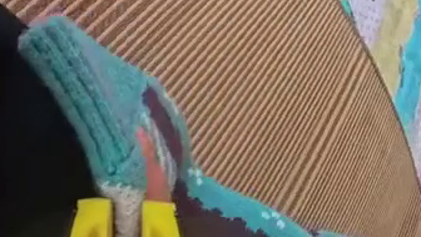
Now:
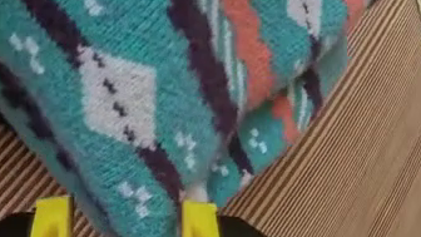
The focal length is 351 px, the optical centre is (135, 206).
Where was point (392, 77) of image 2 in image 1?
[348, 186]
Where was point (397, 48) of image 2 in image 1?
[353, 146]
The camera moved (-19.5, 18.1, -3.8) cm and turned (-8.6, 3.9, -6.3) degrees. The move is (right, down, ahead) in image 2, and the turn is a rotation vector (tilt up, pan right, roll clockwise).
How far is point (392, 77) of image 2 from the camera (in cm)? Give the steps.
Same point in image 1: (348, 186)
Lens distortion: too large to triangulate
Estimated depth ~ 55.5 cm
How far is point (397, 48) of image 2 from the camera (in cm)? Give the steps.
Same point in image 1: (353, 146)
Lens distortion: too large to triangulate
Estimated depth ~ 54.6 cm
